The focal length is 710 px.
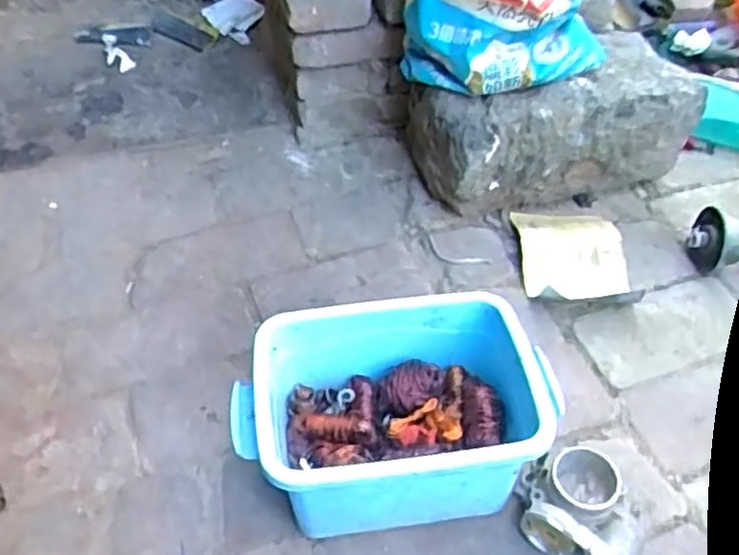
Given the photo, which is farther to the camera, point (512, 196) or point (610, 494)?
point (512, 196)

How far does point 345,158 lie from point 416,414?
1.635 feet

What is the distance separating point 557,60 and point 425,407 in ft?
1.53

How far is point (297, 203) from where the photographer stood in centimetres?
102.8

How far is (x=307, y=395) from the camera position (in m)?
0.77

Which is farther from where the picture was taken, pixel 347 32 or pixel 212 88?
pixel 212 88

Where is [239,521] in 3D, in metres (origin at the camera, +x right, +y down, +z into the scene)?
(-0.133, 0.250, 0.728)

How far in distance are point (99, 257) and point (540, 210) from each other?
2.028 ft

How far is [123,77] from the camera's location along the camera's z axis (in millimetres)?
1209

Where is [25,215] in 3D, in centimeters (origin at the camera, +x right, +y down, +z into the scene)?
(-48.7, -8.8, 100.4)

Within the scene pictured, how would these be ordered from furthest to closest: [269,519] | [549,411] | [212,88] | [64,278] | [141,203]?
[212,88] > [141,203] > [64,278] > [269,519] > [549,411]

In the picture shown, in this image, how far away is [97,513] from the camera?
0.74 m

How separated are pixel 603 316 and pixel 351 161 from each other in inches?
17.11

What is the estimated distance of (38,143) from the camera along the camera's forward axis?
43.34 inches

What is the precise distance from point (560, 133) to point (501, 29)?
0.516ft

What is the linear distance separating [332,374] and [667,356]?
1.321 ft

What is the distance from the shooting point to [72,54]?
4.206 feet

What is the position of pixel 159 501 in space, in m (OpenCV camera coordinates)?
(-0.222, 0.237, 0.751)

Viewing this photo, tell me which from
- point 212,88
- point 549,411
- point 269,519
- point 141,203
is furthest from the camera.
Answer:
point 212,88

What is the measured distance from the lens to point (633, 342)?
0.86 m

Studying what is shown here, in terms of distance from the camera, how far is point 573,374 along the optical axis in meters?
0.83

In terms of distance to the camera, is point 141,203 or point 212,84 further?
point 212,84

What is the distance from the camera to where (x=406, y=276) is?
92.3 centimetres
